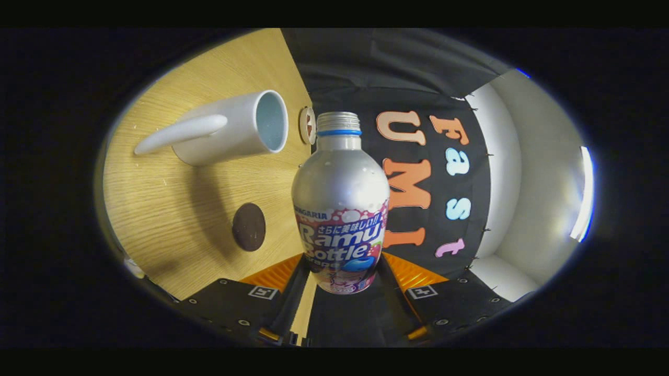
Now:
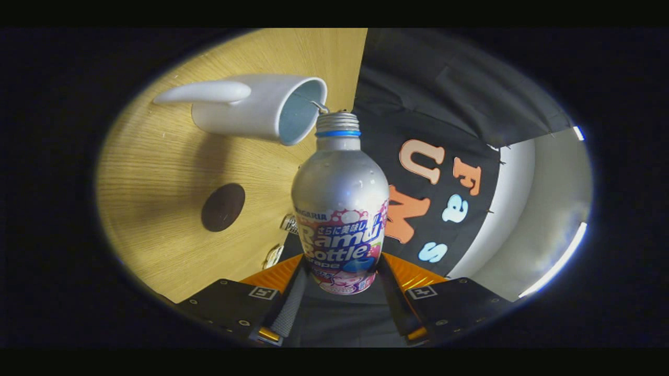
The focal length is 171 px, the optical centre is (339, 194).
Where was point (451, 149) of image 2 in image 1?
[422, 109]
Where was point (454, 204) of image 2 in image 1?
[453, 157]
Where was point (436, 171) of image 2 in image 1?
[419, 133]
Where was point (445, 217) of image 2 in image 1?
[451, 172]
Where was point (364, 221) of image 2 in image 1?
moved
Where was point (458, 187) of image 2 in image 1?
[447, 141]
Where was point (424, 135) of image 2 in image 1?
[390, 105]
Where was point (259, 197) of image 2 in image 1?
[274, 208]
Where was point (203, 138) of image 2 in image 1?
[198, 172]
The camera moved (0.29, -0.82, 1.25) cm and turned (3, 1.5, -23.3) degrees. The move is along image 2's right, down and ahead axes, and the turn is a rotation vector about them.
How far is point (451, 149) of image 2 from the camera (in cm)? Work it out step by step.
Match in image 1: (422, 109)
Lens distortion: too large to triangulate
Estimated depth ≈ 71.4 cm
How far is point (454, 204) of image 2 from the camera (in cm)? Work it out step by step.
Match in image 1: (453, 157)
Lens distortion: too large to triangulate
Estimated depth ≈ 74.5 cm
